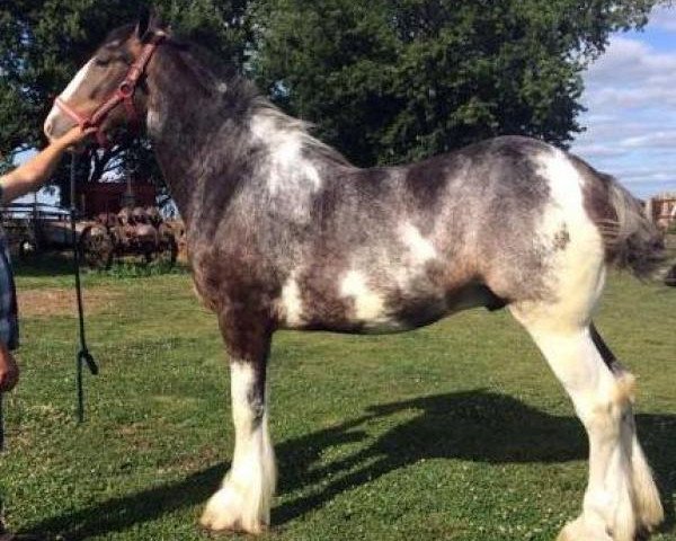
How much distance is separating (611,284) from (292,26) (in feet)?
65.4

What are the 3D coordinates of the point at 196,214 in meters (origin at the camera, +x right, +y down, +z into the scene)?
(-0.84, -0.33, 4.91)

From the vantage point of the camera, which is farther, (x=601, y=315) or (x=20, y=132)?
(x=20, y=132)

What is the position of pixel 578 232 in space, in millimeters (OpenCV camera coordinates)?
(1230, -193, 4227)

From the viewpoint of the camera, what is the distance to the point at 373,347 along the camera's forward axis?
11523 millimetres

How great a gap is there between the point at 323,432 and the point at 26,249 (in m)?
22.6

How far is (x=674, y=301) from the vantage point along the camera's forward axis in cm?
1898

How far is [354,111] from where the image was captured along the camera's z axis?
3512cm

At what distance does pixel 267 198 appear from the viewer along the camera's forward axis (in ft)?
15.4

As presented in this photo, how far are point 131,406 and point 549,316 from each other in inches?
187

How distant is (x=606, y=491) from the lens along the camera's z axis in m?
4.43

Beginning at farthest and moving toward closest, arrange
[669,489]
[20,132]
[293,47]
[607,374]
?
1. [293,47]
2. [20,132]
3. [669,489]
4. [607,374]

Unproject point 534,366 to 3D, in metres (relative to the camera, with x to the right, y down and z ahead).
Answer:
(2.45, 1.20, 10.28)

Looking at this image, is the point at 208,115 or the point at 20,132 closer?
the point at 208,115

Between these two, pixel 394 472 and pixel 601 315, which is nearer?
pixel 394 472

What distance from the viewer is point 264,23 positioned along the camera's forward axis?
39.3 meters

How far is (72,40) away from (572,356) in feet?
88.8

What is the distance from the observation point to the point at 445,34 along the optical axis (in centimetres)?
3353

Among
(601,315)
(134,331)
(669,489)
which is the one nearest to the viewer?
(669,489)

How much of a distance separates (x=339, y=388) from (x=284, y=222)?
4.47 metres

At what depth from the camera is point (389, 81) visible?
33.8m

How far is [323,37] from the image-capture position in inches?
1398

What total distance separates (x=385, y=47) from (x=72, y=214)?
30.0m
